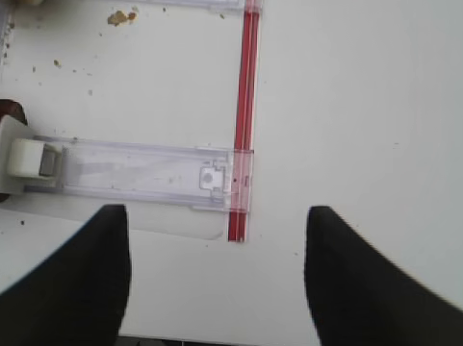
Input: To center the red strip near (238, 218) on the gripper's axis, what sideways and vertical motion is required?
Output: 1.3 cm right, 9.3 cm down
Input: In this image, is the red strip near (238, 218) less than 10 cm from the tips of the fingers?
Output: No
